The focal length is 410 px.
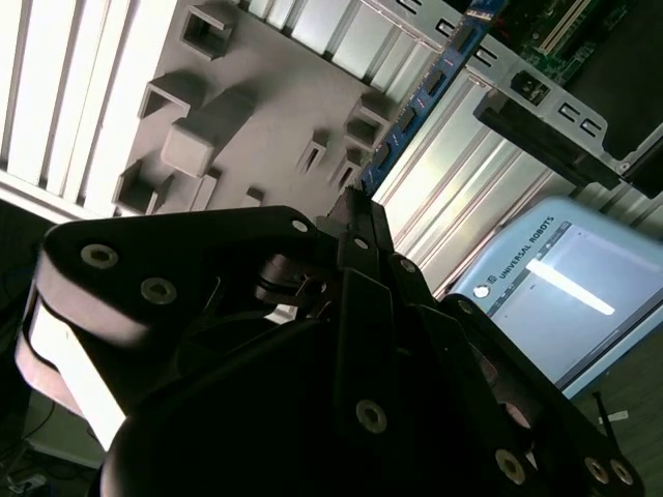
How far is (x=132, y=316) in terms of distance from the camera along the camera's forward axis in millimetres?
67

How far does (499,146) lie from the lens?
387 millimetres

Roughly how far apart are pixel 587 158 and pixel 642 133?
28 millimetres

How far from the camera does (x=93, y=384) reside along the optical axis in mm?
68

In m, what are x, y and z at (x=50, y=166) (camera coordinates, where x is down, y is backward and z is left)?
(-0.083, -0.420, 0.290)

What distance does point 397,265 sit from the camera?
12.5 cm

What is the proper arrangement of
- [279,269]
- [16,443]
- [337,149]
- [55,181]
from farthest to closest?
[16,443] → [55,181] → [337,149] → [279,269]

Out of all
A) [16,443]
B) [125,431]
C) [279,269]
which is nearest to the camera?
[125,431]

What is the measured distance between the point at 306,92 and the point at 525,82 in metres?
0.21

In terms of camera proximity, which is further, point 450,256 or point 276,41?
point 450,256

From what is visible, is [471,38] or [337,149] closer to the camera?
[471,38]

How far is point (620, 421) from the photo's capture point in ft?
6.17

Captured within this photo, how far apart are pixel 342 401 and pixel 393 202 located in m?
0.37

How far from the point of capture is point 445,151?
0.39 m

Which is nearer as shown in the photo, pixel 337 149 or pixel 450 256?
pixel 337 149

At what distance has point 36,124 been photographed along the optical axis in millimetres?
396

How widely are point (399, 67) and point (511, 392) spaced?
31.6cm

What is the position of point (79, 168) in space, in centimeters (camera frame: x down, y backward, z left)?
(-8.0, -41.9, 25.9)

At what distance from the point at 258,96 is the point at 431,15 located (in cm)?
21.7

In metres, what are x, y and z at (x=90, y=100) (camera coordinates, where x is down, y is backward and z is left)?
(-0.136, -0.381, 0.225)

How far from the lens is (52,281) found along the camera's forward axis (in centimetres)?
6.9

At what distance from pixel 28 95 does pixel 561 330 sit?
0.61 metres

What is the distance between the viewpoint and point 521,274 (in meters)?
0.43
